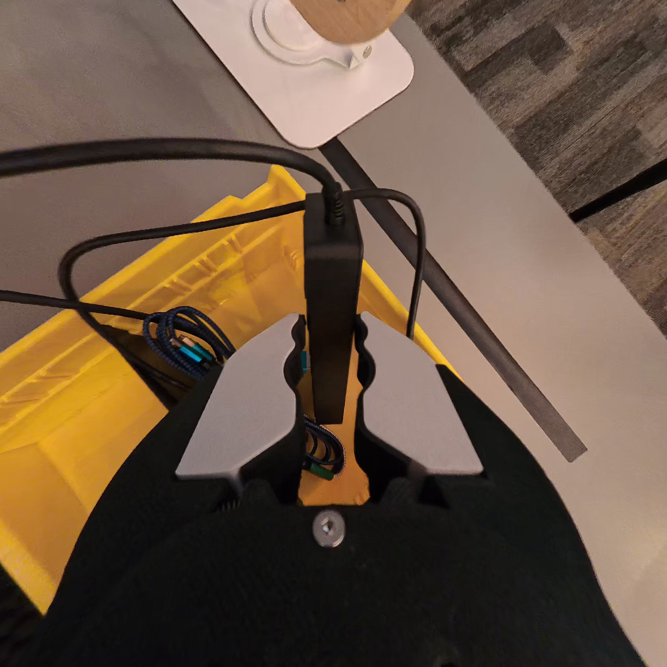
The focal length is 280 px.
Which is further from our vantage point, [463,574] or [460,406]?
[460,406]

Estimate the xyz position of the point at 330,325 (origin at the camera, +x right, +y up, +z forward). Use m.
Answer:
(-0.001, 0.004, 0.127)

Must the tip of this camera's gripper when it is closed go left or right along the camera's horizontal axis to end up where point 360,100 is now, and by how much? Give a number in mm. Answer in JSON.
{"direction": "right", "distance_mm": 29}

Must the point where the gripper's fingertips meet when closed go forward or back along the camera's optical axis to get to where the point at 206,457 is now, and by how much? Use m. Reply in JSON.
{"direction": "back", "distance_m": 0.079}

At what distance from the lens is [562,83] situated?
1.201 m

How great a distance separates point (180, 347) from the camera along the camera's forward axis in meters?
0.174

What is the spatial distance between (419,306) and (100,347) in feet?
0.855

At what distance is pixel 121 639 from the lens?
3.9 centimetres

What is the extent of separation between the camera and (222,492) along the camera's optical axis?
0.198ft

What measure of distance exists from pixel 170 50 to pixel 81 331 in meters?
0.297

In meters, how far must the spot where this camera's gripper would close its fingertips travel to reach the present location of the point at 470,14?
1.796

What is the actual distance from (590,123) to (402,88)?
4.945 ft

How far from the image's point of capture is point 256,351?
0.333 ft

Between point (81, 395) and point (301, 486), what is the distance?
0.191 metres

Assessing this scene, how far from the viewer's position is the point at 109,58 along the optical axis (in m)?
0.266

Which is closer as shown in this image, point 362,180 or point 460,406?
point 460,406

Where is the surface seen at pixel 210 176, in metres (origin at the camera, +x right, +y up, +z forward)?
(-0.118, 0.149, 0.267)

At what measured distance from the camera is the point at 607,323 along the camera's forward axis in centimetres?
29.9

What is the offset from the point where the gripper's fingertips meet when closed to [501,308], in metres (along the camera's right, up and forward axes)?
(0.174, 0.019, 0.143)

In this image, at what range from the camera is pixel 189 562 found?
0.151 feet

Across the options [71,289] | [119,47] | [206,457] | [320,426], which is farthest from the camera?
[119,47]

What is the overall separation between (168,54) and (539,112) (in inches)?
59.60

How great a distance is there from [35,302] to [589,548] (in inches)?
18.60

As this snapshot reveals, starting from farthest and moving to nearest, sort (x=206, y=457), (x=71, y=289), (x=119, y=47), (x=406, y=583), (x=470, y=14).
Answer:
(x=470, y=14), (x=119, y=47), (x=71, y=289), (x=206, y=457), (x=406, y=583)

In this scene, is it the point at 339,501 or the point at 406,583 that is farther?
the point at 339,501

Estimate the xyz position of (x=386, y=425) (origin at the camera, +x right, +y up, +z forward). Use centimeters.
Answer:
(1.4, -2.4, 7.4)

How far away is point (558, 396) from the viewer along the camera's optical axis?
0.937 ft
